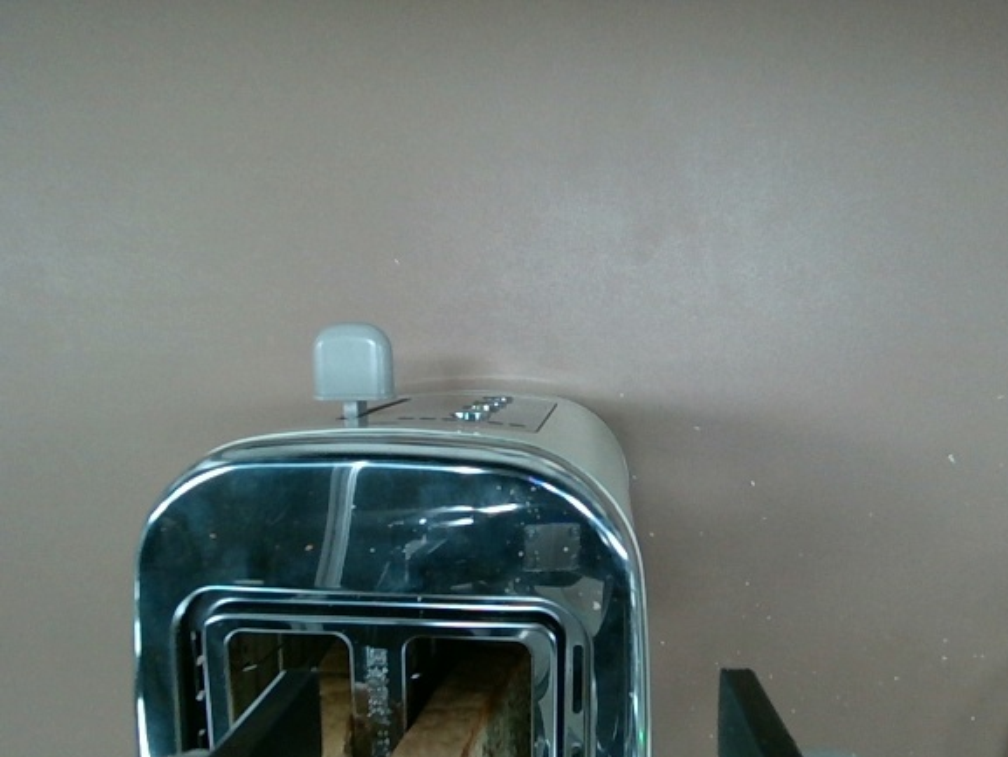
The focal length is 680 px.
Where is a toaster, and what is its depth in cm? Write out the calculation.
Pixel: (428, 525)
Edge pixels: (145, 525), (645, 618)
Span in the image = sqrt((645 - 145)**2 + (618 - 525)**2) = 509 px
Real span ~ 14.5 cm
Distance from the camera = focal length * real span / span in the image = 680 * 14.5 / 509 = 19.4 cm
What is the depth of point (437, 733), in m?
0.195
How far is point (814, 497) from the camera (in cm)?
36.4
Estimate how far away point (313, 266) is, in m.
0.363
